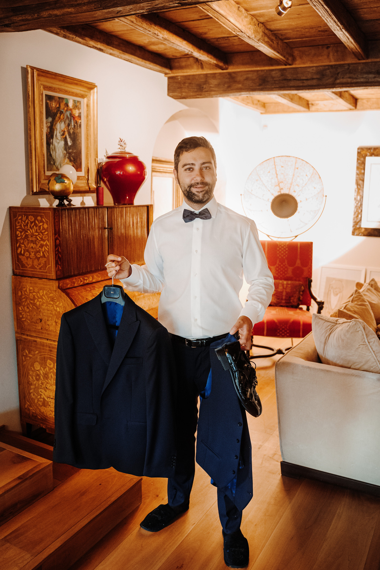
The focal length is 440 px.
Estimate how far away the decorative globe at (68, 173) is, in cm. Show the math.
Opposite edges: (59, 168), (76, 181)
Real size ≈ 12.7 cm
Apparent size = √((76 − 59)² + (181 − 168)²) = 21 px
Distance from the camera = focal length × real size / apparent size = 440 × 12.7 / 21 = 266.1 cm
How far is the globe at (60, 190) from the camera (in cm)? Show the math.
Opposite edges: (60, 173), (60, 206)
Real size ≈ 18.9 cm
Apparent size = 206 − 173 = 33 px
Distance from the camera = focal length × real size / apparent size = 440 × 18.9 / 33 = 252.0 cm
